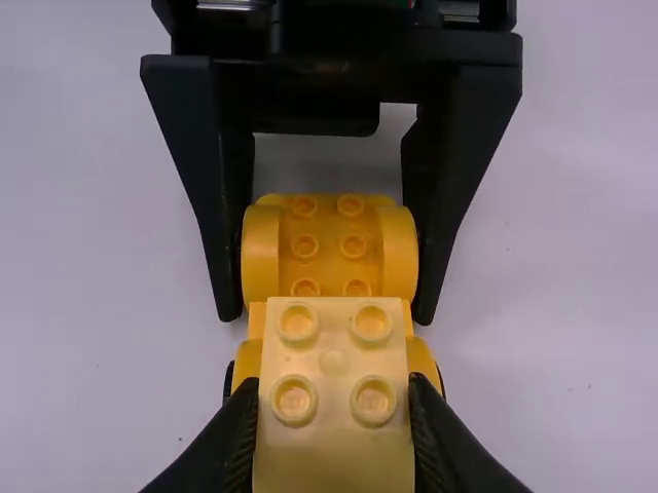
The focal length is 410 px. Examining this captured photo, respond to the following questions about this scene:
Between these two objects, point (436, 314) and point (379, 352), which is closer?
point (379, 352)

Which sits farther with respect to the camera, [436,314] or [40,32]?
[40,32]

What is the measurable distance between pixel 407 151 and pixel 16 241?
0.15 metres

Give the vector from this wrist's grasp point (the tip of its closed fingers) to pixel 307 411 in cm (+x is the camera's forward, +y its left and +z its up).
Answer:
(-1.3, 0.5, 0.2)

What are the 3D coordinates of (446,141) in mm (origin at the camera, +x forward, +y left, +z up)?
(114, -33, 31)

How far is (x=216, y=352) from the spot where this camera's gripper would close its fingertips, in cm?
5.9

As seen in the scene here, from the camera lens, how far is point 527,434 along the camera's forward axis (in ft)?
0.43

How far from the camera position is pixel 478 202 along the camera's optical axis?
0.17m

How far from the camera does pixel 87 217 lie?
0.16 metres

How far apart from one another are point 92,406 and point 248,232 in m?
0.08

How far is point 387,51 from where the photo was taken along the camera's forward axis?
105 mm

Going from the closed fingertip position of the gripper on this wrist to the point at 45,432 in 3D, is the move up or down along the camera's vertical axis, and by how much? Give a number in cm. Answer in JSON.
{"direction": "down", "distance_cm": 2.2}

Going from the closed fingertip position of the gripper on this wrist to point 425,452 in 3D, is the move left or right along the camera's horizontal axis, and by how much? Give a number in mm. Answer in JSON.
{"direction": "right", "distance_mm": 17}

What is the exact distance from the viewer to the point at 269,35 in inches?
4.16

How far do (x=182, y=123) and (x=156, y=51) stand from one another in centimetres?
13.0

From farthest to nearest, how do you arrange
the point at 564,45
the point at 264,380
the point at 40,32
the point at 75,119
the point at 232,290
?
the point at 564,45 > the point at 40,32 > the point at 75,119 > the point at 232,290 > the point at 264,380

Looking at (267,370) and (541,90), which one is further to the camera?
(541,90)

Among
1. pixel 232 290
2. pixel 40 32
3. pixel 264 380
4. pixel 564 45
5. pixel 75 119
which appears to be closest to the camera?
pixel 264 380

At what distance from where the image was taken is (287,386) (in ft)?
0.28

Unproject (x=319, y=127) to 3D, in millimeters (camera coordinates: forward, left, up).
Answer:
(157, 4, 48)

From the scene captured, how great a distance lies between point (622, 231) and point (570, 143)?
0.165ft

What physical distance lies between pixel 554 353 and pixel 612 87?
0.16 metres

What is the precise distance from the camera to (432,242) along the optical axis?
0.414ft

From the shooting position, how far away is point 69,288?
0.15 meters

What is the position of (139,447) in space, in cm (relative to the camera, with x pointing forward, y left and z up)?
(12.4, 5.9, -6.1)

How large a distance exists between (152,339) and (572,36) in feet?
0.90

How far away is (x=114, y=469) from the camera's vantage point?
0.395ft
